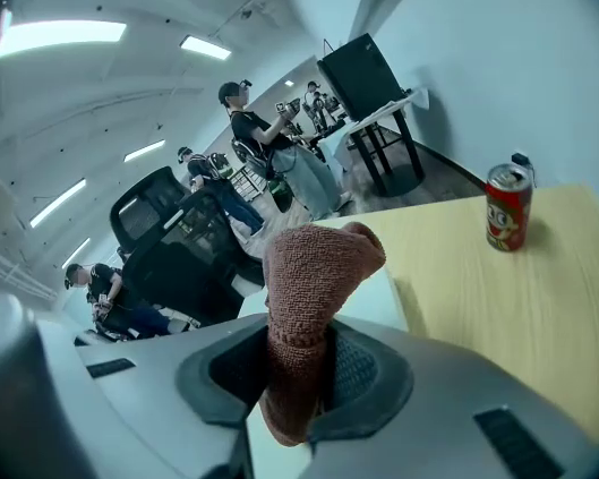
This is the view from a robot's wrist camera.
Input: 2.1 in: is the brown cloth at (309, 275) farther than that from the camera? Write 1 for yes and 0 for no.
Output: 1
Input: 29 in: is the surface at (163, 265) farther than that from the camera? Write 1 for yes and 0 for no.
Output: 0
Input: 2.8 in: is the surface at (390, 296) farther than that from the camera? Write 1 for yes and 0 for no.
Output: 1
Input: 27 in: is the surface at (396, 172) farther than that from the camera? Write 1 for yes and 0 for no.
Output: 1
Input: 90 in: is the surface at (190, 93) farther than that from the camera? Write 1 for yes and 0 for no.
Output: 1
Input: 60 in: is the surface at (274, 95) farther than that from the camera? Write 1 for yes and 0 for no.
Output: 1
